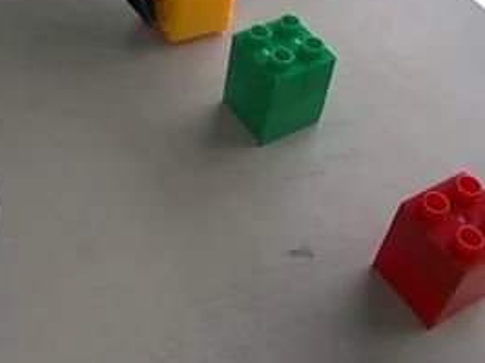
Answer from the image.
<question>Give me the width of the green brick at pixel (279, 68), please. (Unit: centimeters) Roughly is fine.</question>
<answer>Just about 5 centimeters.</answer>
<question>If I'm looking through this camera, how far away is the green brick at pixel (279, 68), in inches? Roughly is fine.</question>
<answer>I'd say 10 inches.</answer>
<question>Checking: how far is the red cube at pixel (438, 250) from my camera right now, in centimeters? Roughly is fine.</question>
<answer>It's 22 centimeters away.</answer>
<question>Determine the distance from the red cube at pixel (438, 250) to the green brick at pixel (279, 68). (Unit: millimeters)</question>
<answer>That's roughly 85 millimeters.</answer>
